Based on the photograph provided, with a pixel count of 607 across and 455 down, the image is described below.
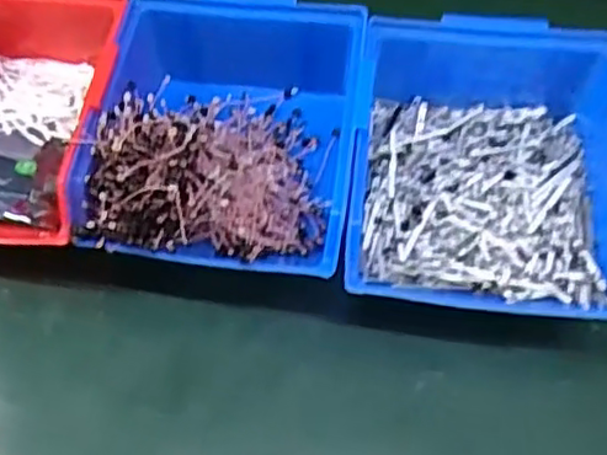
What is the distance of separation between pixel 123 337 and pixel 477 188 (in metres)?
0.186

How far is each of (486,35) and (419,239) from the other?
10.5cm

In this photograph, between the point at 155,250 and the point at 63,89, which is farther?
the point at 63,89

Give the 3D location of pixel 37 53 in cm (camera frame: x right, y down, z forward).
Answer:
(-15.5, -10.1, 42.8)

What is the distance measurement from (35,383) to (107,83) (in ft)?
0.480

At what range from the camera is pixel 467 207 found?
0.376 meters

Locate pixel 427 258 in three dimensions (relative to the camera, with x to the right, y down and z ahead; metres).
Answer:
(0.058, 0.015, 0.365)

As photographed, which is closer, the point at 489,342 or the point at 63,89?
the point at 489,342

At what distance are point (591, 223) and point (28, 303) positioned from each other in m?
0.273

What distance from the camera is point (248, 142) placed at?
0.393 metres

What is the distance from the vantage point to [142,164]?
0.325 m

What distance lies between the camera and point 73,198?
333mm

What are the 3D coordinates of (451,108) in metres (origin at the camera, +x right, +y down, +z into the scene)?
(0.079, -0.064, 0.417)

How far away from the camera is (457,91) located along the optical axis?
0.416 metres

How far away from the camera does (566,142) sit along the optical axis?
398mm

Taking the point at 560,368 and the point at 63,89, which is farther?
the point at 63,89

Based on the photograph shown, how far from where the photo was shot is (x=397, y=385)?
0.352 m

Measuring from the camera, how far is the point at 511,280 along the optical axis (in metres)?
0.353

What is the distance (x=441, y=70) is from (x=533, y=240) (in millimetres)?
109

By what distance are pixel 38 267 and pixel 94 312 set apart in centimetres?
3.9

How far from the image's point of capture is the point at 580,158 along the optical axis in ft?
1.280
